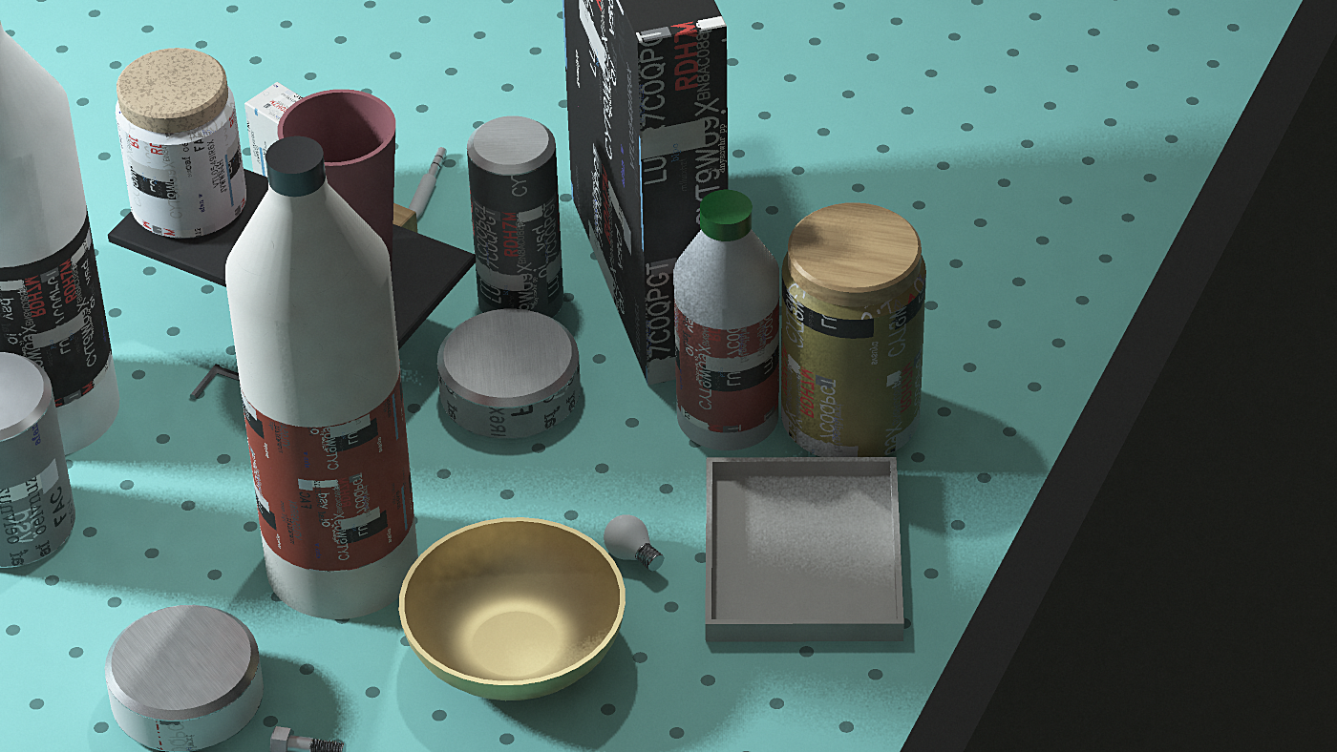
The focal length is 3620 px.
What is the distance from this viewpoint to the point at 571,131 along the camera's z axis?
7.450 feet

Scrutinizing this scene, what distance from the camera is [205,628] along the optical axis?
2.013 meters

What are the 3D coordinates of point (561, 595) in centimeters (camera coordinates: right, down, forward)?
(-6.1, 12.5, 206.2)

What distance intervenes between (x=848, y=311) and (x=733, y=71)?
393 millimetres

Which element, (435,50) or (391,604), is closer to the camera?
(391,604)

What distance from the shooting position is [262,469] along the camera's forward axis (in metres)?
2.001

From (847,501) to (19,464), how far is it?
47.8 cm

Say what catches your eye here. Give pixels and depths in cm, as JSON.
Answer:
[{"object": "can", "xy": [509, 373], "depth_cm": 215.5}, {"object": "bowl", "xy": [512, 607], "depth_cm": 206.2}]

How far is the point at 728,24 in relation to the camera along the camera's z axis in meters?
2.445

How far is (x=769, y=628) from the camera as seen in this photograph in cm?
203.8

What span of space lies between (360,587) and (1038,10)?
0.691 meters

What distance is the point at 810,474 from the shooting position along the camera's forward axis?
213.4cm

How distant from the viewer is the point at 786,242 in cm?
228.6

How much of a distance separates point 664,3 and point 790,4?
0.436 m

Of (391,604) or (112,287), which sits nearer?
(391,604)

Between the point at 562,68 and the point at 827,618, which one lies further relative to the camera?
the point at 562,68

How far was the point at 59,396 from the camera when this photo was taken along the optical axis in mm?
2130

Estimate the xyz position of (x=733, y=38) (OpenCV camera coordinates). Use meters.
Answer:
(0.044, -0.227, 2.434)
